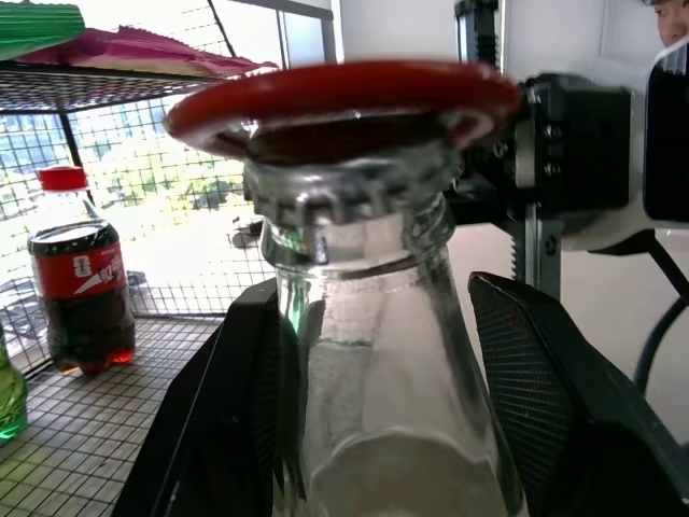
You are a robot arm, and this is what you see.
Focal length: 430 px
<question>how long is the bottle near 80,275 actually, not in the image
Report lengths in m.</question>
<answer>0.154 m</answer>
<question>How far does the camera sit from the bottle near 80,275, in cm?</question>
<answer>30.1 cm</answer>
